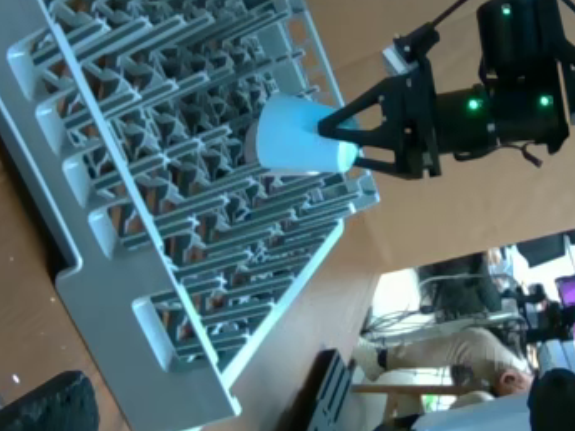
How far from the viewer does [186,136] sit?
0.580 m

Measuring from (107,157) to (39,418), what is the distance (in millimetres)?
325

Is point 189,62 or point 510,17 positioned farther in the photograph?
point 189,62

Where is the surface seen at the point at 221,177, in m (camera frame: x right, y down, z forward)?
(-0.072, -0.042, 0.607)

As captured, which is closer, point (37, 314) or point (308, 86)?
point (37, 314)

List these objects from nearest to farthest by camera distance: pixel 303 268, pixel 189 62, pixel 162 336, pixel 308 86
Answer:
1. pixel 162 336
2. pixel 189 62
3. pixel 303 268
4. pixel 308 86

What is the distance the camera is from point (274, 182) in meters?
0.726

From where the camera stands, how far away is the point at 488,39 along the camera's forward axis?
1.542ft

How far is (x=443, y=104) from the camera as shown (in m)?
0.477

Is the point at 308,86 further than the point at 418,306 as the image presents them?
No

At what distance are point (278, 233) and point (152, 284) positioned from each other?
324 millimetres

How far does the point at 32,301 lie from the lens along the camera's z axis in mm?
397

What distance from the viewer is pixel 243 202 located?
0.638m

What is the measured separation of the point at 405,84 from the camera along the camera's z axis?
470 mm

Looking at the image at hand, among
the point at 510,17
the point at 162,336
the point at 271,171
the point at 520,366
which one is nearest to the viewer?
the point at 162,336

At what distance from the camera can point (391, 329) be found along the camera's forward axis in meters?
2.898

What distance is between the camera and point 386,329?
2.910m

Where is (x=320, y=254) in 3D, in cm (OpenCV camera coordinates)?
(4.5, 5.3, 73.5)

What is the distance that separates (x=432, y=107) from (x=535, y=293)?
2.450m

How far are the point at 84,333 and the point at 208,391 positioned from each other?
0.345 ft

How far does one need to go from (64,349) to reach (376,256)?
0.716 metres

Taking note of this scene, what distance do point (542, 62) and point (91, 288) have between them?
1.349 feet

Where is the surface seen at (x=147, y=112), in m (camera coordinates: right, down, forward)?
(-0.135, -0.100, 0.535)
